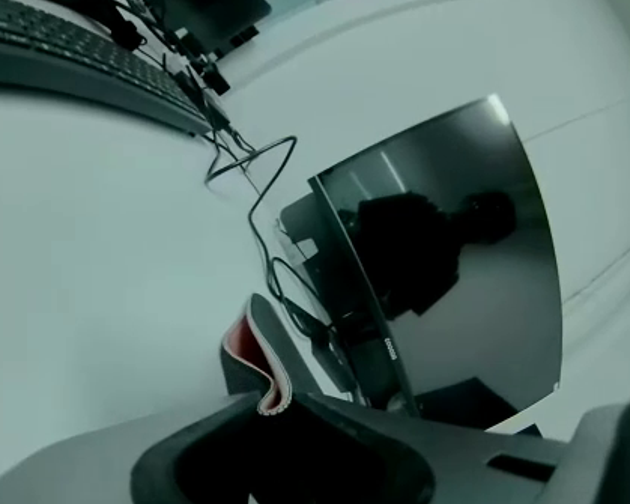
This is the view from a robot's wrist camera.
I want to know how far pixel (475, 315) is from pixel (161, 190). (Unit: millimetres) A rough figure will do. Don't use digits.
four hundred seventy millimetres
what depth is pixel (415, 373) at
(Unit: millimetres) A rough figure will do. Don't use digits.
three hundred sixty-seven millimetres
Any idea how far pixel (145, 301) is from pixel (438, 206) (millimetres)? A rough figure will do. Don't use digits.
three hundred eighty-one millimetres
